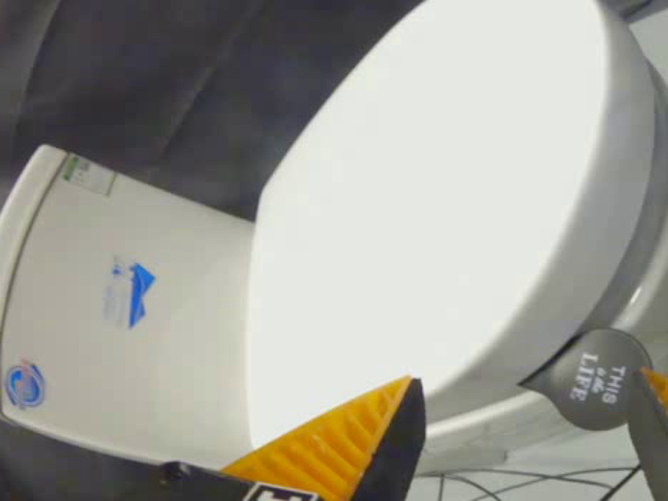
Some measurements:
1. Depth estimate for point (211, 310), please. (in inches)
19.8
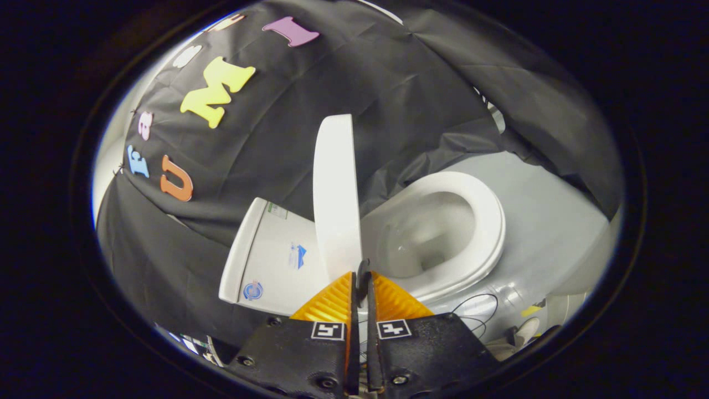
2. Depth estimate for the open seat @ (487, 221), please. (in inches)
11.5
